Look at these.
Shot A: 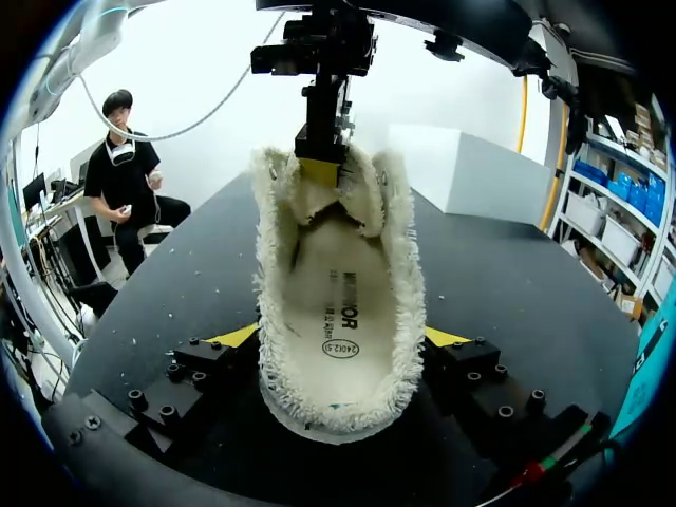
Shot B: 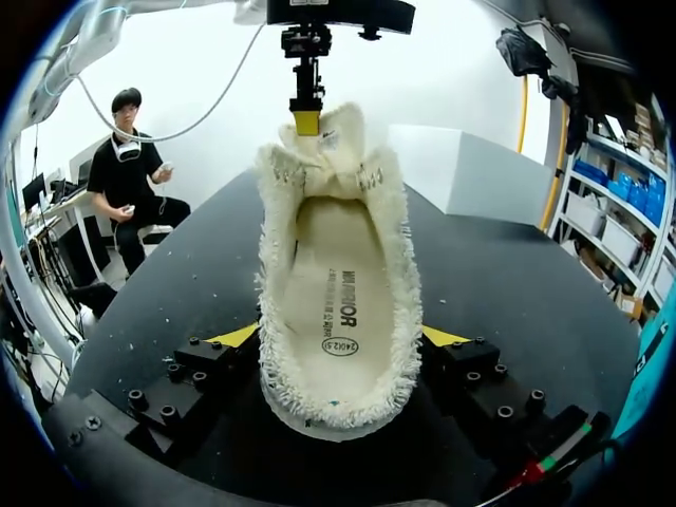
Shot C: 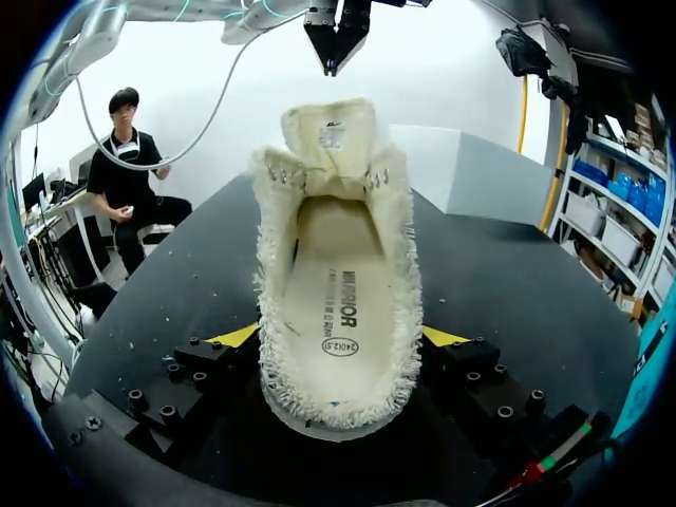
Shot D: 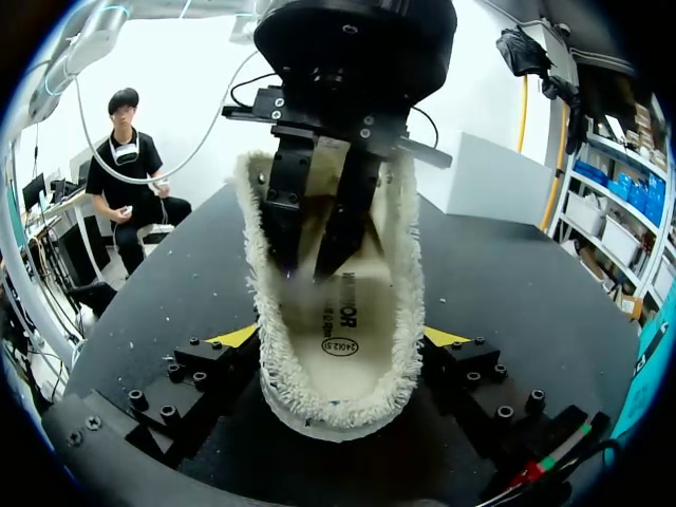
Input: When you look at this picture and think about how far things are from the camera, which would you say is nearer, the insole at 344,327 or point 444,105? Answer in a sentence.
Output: Depth-wise, of the insole at 344,327 and point 444,105, the nearer is the insole at 344,327.
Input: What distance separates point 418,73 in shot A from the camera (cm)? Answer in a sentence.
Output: Point 418,73 in shot A has a depth from the camera of 108.2 cm.
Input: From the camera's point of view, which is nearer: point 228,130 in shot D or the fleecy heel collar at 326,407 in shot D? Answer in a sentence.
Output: Between the fleecy heel collar at 326,407 in shot D and point 228,130 in shot D, the nearer to the camera turns out to be the fleecy heel collar at 326,407 in shot D.
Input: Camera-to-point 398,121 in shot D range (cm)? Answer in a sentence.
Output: Point 398,121 in shot D lies at roughly 9.9 cm from the camera.
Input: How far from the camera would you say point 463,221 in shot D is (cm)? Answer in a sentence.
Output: The camera sees point 463,221 in shot D at a depth of 32.0 cm.
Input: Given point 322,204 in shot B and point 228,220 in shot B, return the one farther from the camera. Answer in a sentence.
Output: Given point 322,204 in shot B and point 228,220 in shot B, the farther one from the lens is point 228,220 in shot B.
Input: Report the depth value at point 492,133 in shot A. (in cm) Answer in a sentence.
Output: The depth of point 492,133 in shot A is 128.6 cm.
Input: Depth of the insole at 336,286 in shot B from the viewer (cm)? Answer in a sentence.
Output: The distance from the camera to the insole at 336,286 in shot B is 13.7 cm.
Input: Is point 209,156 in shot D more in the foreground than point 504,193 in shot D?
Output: No
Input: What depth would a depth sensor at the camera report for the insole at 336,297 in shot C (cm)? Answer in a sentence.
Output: The camera sees the insole at 336,297 in shot C at a depth of 13.2 cm.
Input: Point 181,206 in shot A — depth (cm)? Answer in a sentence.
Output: Point 181,206 in shot A appears at a camera distance of 104.1 cm.
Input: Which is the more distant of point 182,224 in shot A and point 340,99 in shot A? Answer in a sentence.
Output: Measured from the camera, the farther of point 182,224 in shot A and point 340,99 in shot A is point 182,224 in shot A.
